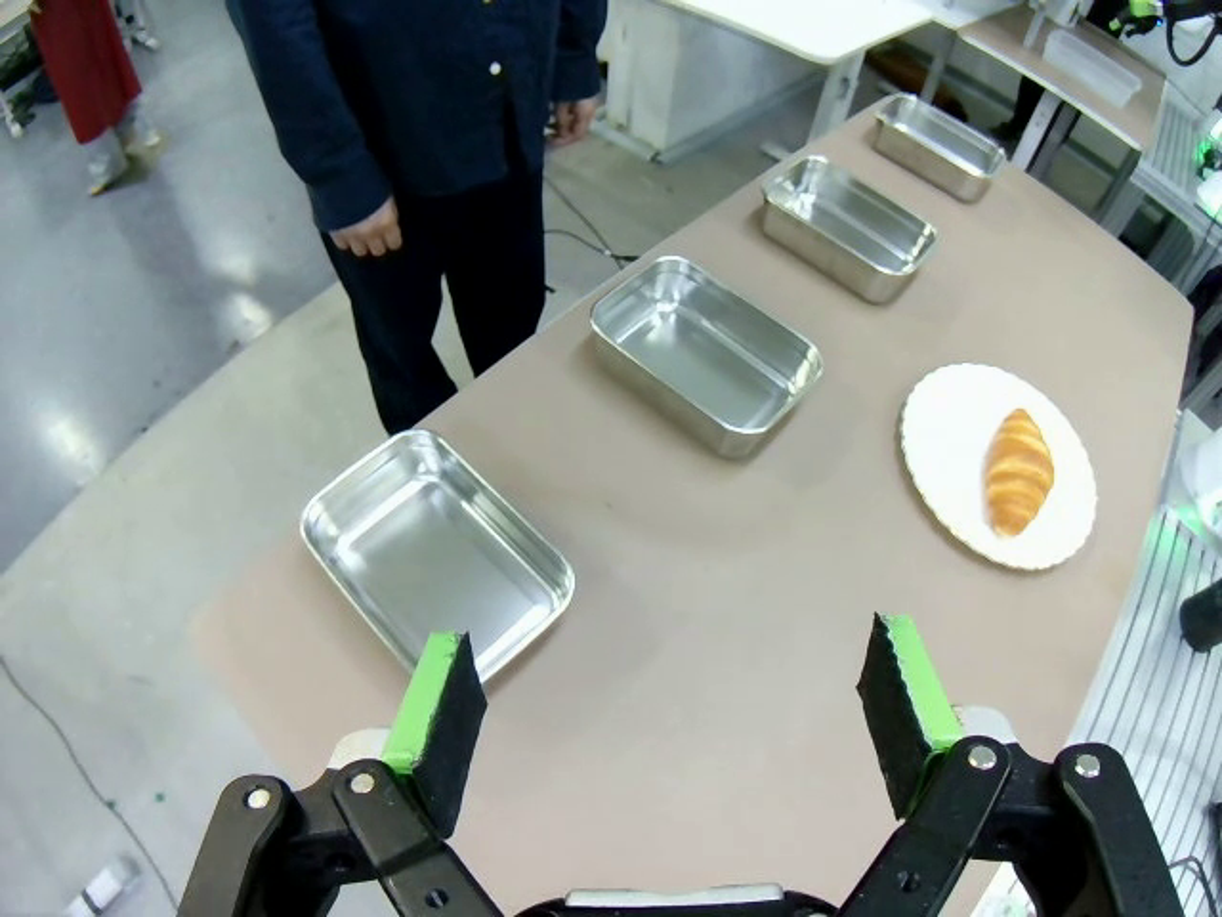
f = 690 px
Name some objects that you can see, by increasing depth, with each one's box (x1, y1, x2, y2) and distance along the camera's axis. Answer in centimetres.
1. rectangular metal tray: [300, 430, 575, 680], 51.5 cm
2. croissant: [985, 409, 1054, 537], 54.9 cm
3. white plate: [901, 365, 1096, 569], 60.2 cm
4. rectangular metal tray: [592, 256, 823, 458], 62.1 cm
5. rectangular metal tray: [762, 157, 938, 304], 74.0 cm
6. rectangular metal tray: [874, 94, 1006, 203], 85.9 cm
7. clear plastic container: [1043, 29, 1142, 107], 119.0 cm

